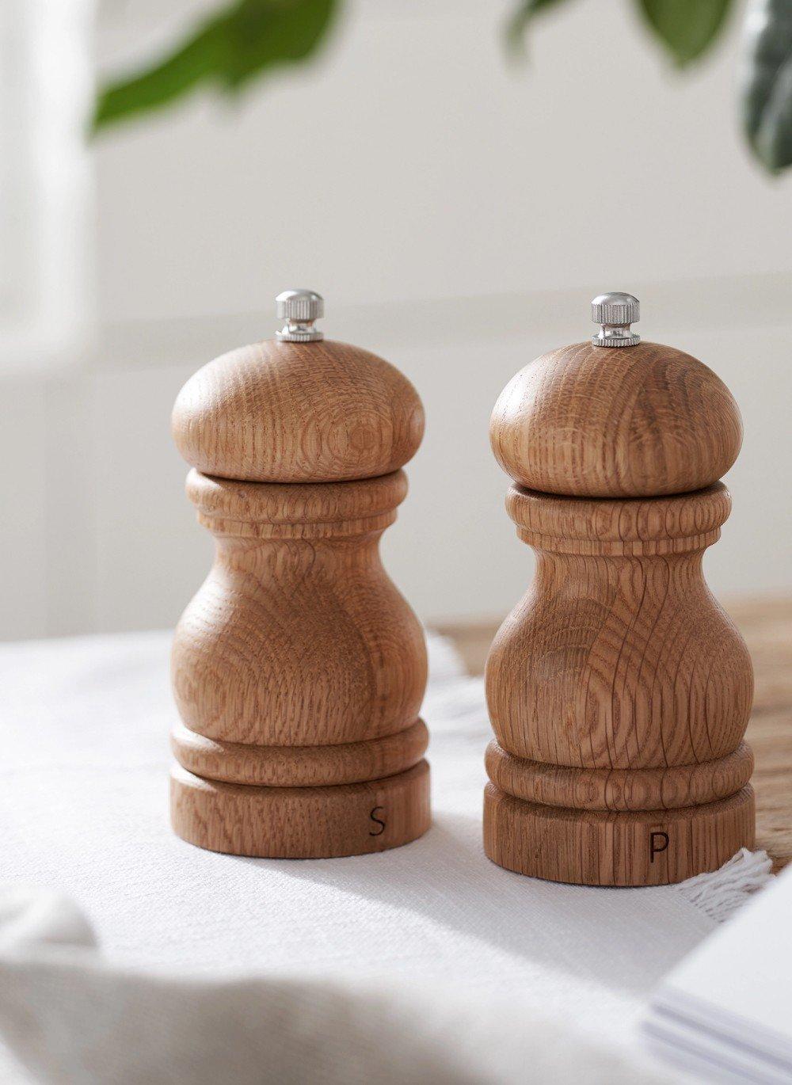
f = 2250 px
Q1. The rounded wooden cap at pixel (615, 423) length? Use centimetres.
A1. 5.5 cm.

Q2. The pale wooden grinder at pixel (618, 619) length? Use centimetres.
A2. 13.1 cm.

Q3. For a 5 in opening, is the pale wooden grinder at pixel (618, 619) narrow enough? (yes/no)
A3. Yes

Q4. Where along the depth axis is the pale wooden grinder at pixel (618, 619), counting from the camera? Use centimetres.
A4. 49.7 cm.

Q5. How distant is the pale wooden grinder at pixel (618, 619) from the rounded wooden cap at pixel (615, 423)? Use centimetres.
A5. 4.5 cm

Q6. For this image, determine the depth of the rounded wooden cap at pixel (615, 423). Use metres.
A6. It's roughly 0.485 m from the lens.

